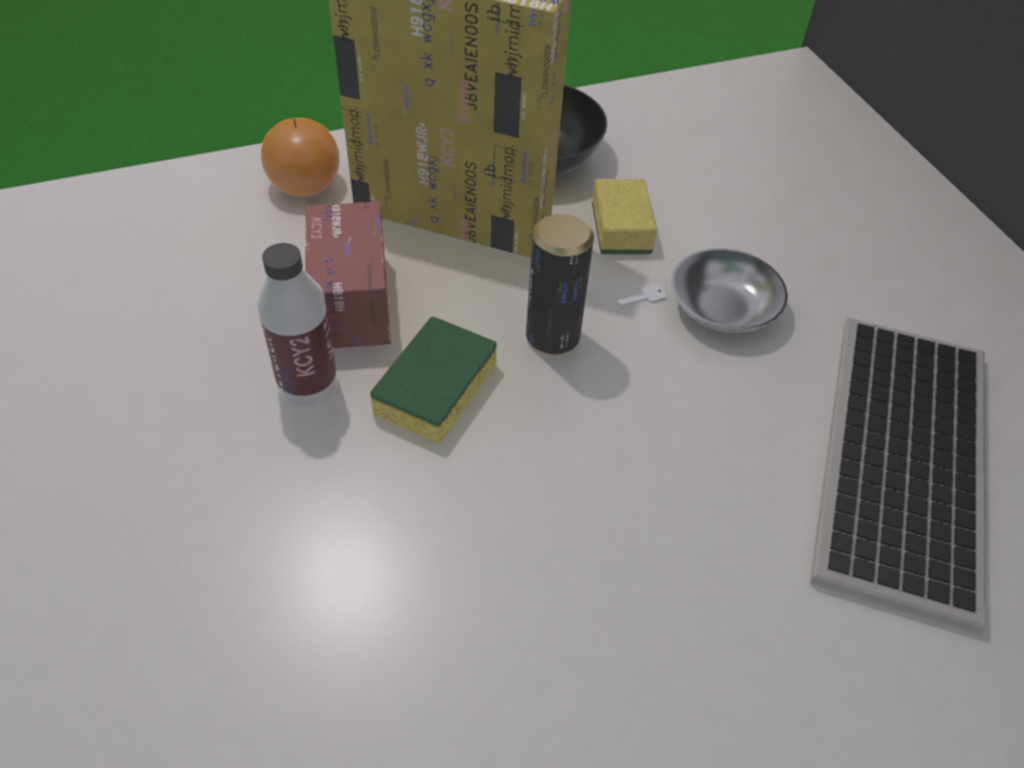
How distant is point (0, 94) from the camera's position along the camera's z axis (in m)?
2.74

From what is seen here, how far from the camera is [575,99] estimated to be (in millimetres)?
1077

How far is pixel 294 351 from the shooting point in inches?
30.17

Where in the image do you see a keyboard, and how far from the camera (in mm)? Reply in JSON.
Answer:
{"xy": [906, 477], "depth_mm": 780}

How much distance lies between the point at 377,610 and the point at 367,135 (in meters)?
0.47

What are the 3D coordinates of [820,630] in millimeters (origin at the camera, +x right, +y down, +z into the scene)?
(236, 188, 702)

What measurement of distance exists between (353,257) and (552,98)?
0.758 feet

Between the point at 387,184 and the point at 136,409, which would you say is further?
the point at 387,184

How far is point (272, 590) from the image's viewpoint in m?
0.71

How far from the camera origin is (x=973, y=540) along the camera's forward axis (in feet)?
2.42

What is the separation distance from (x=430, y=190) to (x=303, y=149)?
0.14m

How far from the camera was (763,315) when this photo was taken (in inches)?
35.63

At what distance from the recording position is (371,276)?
82.7 centimetres

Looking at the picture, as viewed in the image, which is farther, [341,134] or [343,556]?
[341,134]

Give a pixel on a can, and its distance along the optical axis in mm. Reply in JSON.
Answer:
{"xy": [558, 283], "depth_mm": 797}

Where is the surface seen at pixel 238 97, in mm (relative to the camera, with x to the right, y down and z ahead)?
(-825, -864, 2772)

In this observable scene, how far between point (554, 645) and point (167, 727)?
0.914ft

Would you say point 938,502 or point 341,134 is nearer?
point 938,502

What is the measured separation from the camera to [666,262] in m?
0.96
